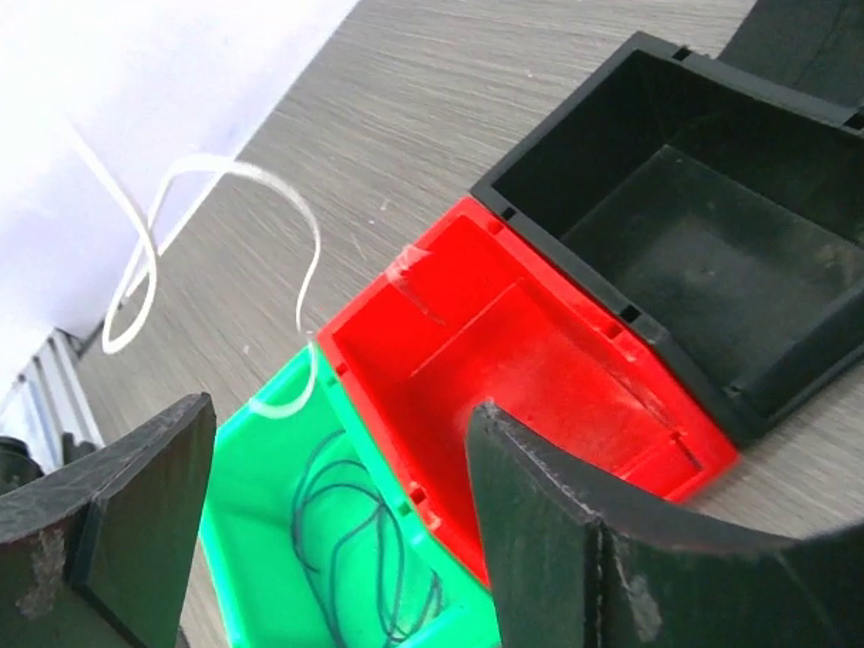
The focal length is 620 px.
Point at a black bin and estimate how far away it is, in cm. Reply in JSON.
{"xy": [740, 208], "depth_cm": 32.7}
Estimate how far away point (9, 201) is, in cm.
65.9
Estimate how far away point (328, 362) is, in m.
0.351
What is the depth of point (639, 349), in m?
0.252
